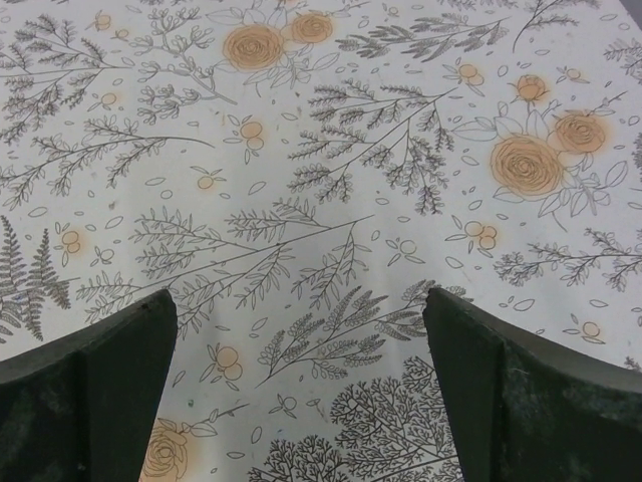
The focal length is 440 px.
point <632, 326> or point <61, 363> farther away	point <632, 326>
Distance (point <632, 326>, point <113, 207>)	27 cm
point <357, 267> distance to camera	22 cm
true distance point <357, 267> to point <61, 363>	16 cm
